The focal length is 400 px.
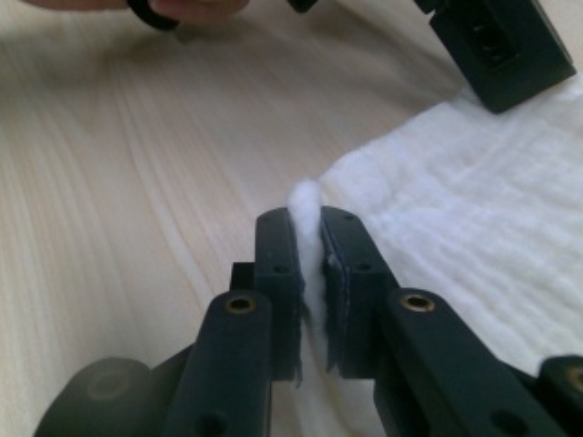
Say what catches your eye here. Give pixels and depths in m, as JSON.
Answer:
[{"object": "cloth", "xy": [523, 208], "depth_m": 0.122}]

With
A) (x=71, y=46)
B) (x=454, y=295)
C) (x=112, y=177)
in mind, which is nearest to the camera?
(x=454, y=295)

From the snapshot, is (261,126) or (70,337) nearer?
(70,337)

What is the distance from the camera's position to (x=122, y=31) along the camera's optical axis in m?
0.20

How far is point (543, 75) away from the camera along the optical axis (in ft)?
0.41

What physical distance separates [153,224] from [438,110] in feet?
0.36

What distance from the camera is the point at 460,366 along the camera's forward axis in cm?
5.5

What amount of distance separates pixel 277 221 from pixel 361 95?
8.1 centimetres

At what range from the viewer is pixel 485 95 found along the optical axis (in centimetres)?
13.3

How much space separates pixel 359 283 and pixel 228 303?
0.081 ft

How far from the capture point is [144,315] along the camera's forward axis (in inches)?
4.67

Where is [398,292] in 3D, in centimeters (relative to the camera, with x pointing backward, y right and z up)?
(-7.3, 1.9, -1.3)

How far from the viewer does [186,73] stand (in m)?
0.17

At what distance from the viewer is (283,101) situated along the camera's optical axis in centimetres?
15.8

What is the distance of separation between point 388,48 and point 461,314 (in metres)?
0.12

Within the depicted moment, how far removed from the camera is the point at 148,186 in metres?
0.14

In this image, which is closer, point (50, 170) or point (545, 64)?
point (545, 64)

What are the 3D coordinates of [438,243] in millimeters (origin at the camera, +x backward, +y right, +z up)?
(-112, 41, -7)
